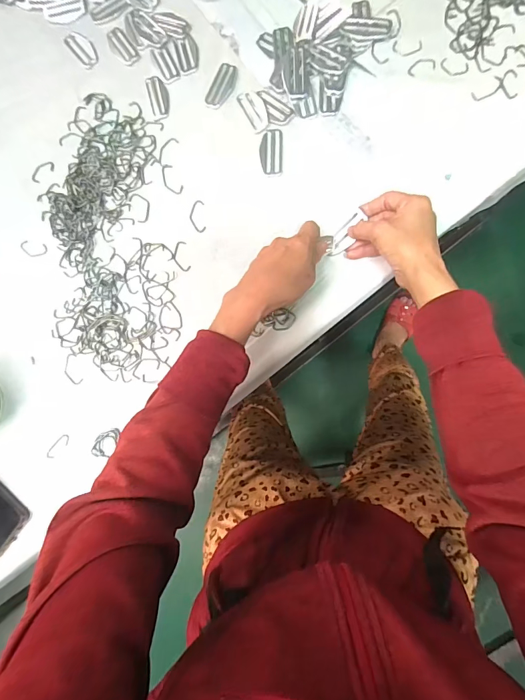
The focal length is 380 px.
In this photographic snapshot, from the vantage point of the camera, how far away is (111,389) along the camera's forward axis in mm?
476

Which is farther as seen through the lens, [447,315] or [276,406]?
[276,406]

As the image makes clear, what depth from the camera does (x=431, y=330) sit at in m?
0.329

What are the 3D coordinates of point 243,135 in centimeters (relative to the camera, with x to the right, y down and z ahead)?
(-2.4, -26.9, 47.0)

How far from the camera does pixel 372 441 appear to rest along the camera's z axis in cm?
65.3

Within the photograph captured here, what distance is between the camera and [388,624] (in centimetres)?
24.0

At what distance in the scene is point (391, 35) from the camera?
0.445m

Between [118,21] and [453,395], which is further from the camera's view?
[118,21]

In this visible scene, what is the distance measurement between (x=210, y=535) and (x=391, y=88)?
0.613 m

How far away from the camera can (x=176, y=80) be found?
1.607 ft

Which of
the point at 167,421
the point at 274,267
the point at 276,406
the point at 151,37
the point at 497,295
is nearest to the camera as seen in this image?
the point at 167,421

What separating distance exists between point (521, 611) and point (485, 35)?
57.2cm

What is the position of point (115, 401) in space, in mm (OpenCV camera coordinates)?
(-187, 65, 476)

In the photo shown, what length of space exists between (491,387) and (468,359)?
28mm

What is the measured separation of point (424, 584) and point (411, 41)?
0.600 metres

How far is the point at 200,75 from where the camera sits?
0.486 meters

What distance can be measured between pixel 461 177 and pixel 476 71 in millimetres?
125

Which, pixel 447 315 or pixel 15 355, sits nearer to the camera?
pixel 447 315

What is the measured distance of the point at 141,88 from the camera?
0.497m

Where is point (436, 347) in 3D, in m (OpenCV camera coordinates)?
(0.151, -0.002, 0.326)

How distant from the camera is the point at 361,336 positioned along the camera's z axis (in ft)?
4.053

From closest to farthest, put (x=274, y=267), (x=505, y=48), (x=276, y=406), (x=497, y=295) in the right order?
(x=274, y=267)
(x=505, y=48)
(x=276, y=406)
(x=497, y=295)

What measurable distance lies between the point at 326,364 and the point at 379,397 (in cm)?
54.3
